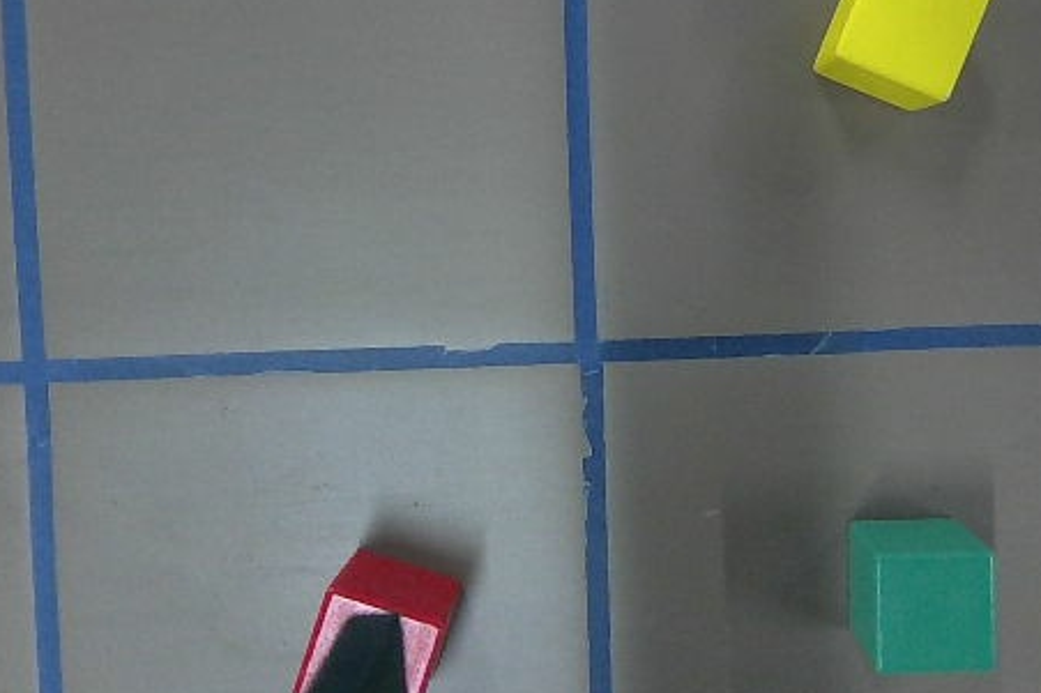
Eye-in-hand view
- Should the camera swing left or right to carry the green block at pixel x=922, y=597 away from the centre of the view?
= left
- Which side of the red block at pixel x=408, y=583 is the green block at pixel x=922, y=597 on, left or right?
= right
